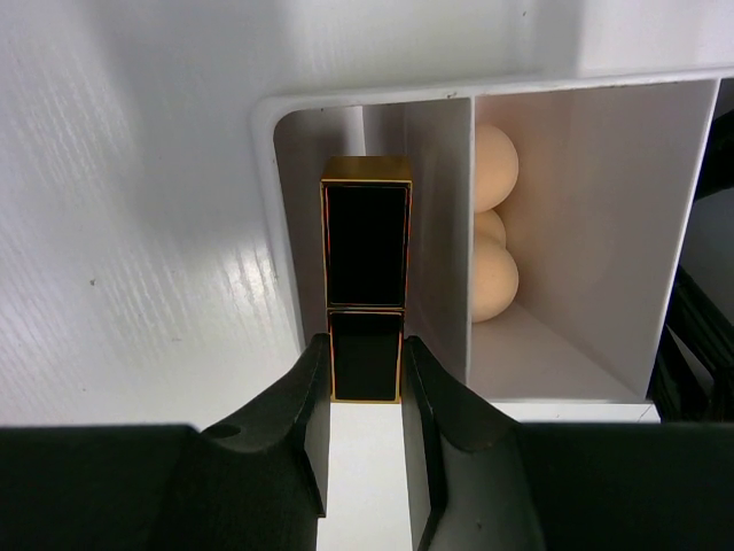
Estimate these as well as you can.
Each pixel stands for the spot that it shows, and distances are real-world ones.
> What's the as-the-crow-flies distance from the spot at <450, 429> to the spot at <436, 428>?
Around 3 mm.
> Depth of the spot at <630, 218> from the viewer?
Around 129 mm.
> So how far is the spot at <630, 218> from the spot at <295, 288>?
Around 137 mm.
> How far is it from the spot at <139, 280> over to the spot at <553, 55>?
Around 208 mm.
> Guess how far the spot at <295, 288> is from the lens.
Around 208 mm.
> Estimate the distance from the camera to the spot at <450, 429>.
Around 74 mm.
> For this photo, is the spot at <139, 280> or the spot at <662, 330> closer to the camera?
The spot at <662, 330>.
> If I'm looking through this camera, how far away is the spot at <553, 55>?
Around 205 mm.
